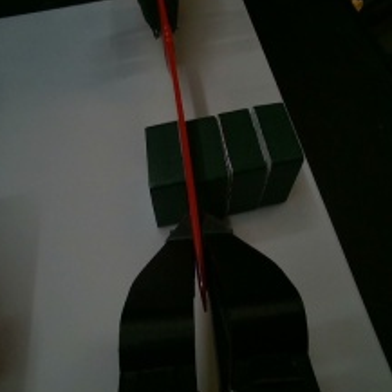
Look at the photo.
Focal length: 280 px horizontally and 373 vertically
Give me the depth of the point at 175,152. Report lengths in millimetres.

Somewhere near 140 mm.

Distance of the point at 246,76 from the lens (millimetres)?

Depth: 211 mm.

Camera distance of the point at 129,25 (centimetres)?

That's 24.6 cm.

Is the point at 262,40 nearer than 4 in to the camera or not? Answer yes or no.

No

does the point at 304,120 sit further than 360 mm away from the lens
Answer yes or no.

No

